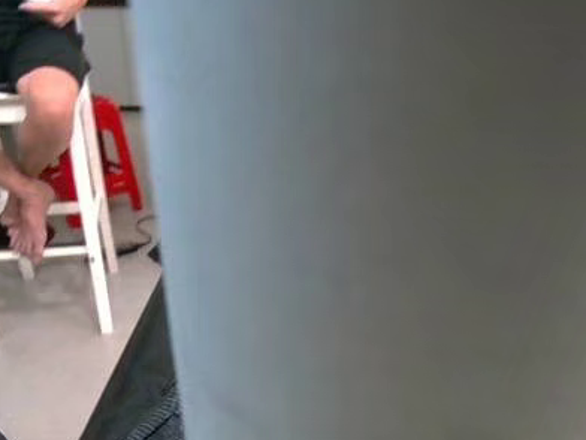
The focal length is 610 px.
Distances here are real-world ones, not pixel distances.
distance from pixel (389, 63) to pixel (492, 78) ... 7 mm
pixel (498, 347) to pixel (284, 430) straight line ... 21 mm
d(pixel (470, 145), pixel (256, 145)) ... 16 mm
